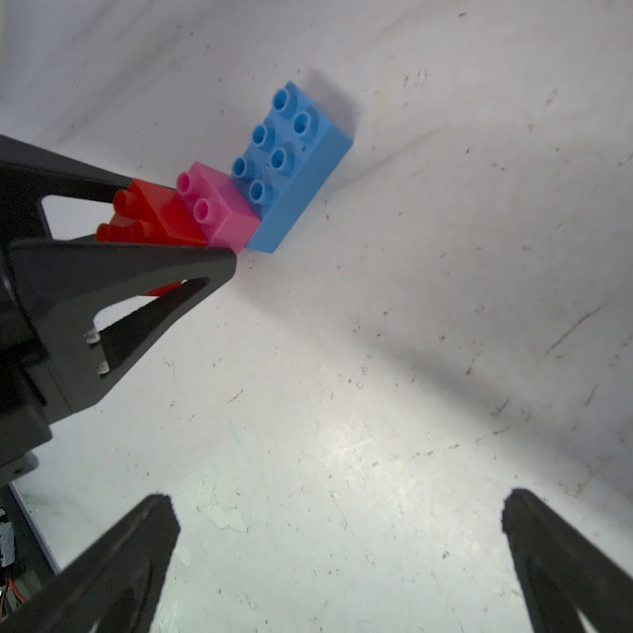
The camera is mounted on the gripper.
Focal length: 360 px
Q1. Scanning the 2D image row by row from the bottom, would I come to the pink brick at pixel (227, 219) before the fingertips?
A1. no

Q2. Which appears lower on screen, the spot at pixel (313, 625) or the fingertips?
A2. the spot at pixel (313, 625)

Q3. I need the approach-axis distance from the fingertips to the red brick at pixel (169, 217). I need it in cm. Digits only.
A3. 7.4

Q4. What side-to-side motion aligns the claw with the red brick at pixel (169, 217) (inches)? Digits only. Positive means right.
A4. -2.5

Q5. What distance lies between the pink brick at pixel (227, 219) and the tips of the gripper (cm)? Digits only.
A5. 10.6

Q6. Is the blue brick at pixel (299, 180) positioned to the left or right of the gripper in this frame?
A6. left

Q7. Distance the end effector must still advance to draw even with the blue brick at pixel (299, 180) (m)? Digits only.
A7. 0.096

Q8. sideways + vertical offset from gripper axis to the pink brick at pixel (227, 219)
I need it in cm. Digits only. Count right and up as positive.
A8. -4.4, 5.4

